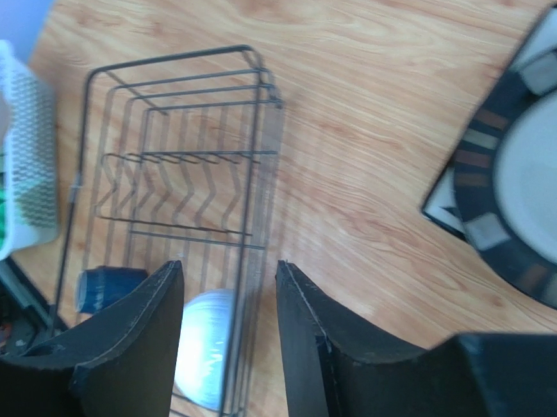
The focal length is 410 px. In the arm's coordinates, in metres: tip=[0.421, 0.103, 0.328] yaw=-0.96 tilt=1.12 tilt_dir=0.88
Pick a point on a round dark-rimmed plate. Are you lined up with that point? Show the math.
Round dark-rimmed plate: at (550, 154)
Where the gripper would land if it went straight down: (379, 281)
Gap right in the picture ≈ 0.150 m
Gap up in the picture ≈ 0.104 m
Picture right, in the arm's axes = (cos(yaw), sin(yaw)) = (cos(-0.96), sin(-0.96)) = (0.574, -0.819)
Picture up, in the arm's axes = (-sin(yaw), cos(yaw)) = (0.819, 0.574)
Move = gap right × picture right + gap up × picture up = 0.150 × (0.574, -0.819) + 0.104 × (0.819, 0.574) = (0.171, -0.063) m
Target = tip + move = (0.421, 0.103) + (0.171, -0.063) = (0.592, 0.040) m
Length of the move = √(0.171² + (-0.063)²) = 0.182 m
Lined up (within 0.02 m)? 0.182 ≥ 0.02, so no
